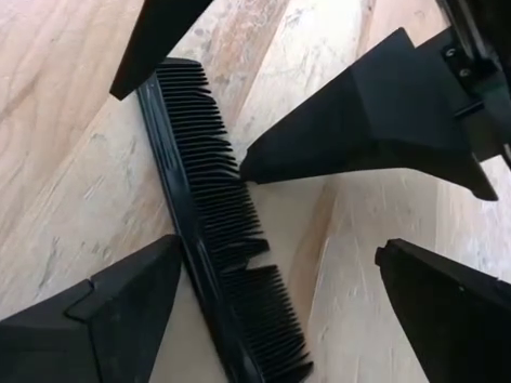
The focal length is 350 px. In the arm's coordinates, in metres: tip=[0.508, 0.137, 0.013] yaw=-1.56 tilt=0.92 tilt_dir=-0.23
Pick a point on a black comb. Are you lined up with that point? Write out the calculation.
Black comb: at (246, 306)
Spot straight below the gripper: (272, 255)
Gap right in the picture: about -0.008 m
Gap up in the picture: about -0.017 m
Picture right, in the arm's axes = (cos(yaw), sin(yaw)) = (cos(-1.56), sin(-1.56)) = (0.011, -1.000)
Picture up, in the arm's axes = (-sin(yaw), cos(yaw)) = (1.000, 0.011)
Move = gap right * picture right + gap up * picture up = -0.008 * (0.011, -1.000) + (-0.017) * (1.000, 0.011) = (-0.017, 0.008) m
New position = tip + move = (0.508, 0.137) + (-0.017, 0.008) = (0.491, 0.145) m
Distance to move = sqrt((-0.017)^2 + 0.008^2) = 0.019 m
Lined up (within 0.02 m)? 0.019 < 0.02, so yes
